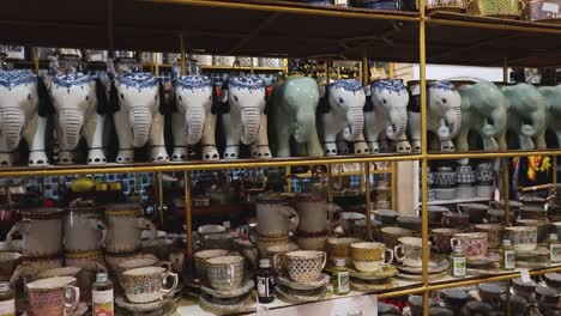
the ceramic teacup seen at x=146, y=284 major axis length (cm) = 11
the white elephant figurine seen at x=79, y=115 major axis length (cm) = 17
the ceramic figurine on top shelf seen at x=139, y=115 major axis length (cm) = 17
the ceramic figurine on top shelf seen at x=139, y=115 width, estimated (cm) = 10
